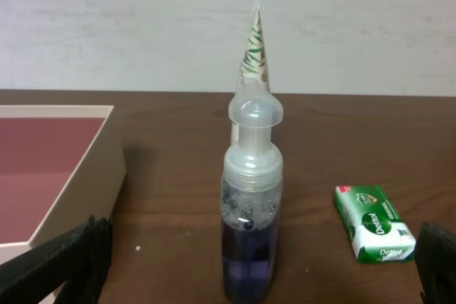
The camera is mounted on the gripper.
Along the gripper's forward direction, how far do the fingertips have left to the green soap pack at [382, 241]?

14.3 cm

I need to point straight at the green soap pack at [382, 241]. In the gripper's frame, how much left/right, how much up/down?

10.9 cm right, then 13.6 cm down

